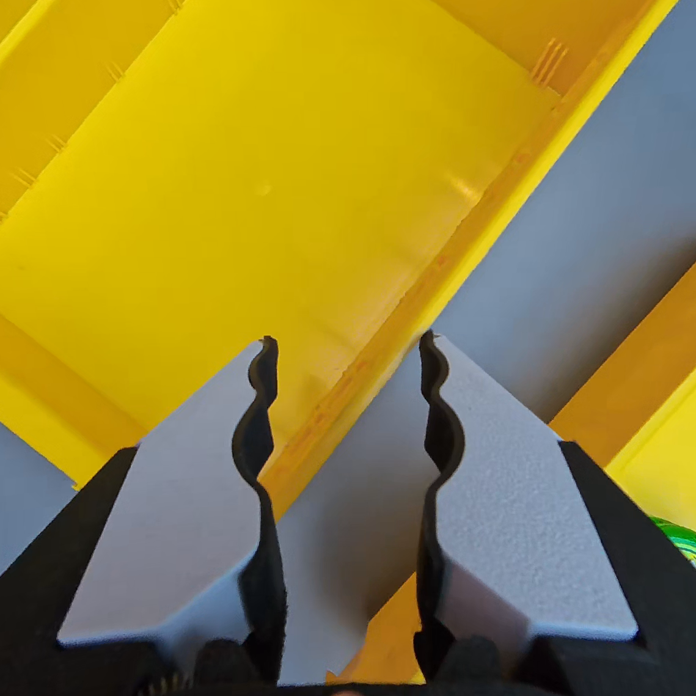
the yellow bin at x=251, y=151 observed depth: 25.6 centimeters
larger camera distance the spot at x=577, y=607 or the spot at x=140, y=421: the spot at x=140, y=421
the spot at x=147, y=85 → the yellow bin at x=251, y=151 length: 6.3 centimeters
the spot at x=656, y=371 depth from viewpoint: 17.0 centimeters
